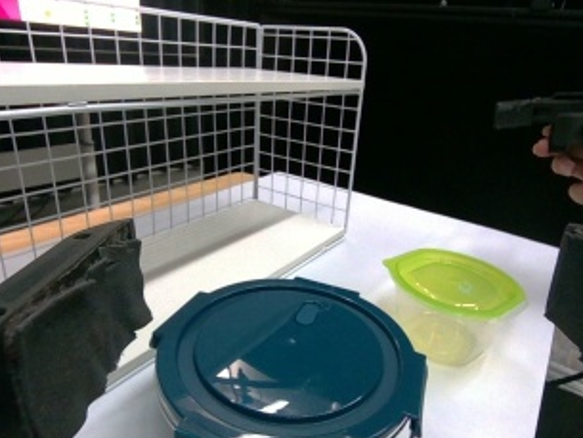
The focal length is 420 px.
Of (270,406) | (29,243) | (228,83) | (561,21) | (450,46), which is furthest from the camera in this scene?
(450,46)

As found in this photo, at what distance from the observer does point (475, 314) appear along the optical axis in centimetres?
29.5

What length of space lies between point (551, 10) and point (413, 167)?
54.0cm

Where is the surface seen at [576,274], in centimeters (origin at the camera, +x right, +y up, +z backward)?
(5.8, -1.1, -8.2)

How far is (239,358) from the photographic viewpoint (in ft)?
0.734

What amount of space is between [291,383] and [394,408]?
5.3 cm

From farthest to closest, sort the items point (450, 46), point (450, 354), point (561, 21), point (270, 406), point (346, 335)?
1. point (450, 46)
2. point (561, 21)
3. point (450, 354)
4. point (346, 335)
5. point (270, 406)

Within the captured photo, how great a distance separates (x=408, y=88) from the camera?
127.6 cm

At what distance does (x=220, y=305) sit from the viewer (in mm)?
274

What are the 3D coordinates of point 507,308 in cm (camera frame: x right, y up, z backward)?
(16.0, -6.7, -30.1)

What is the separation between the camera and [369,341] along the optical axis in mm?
246

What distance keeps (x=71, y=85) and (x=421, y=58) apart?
120.3 centimetres

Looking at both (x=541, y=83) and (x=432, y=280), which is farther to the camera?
(x=541, y=83)

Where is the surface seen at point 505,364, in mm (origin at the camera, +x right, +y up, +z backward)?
(178, -121, -335)

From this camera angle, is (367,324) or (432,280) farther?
(432,280)

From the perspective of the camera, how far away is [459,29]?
3.760ft

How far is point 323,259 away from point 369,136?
0.993 m

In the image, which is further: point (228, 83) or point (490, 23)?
point (490, 23)

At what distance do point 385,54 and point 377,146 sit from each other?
28.8 centimetres

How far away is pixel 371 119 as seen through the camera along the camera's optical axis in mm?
1376

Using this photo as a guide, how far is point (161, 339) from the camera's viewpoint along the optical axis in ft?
0.782

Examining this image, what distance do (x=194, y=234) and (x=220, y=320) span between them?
9.98 inches

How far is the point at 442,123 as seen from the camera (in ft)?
4.067
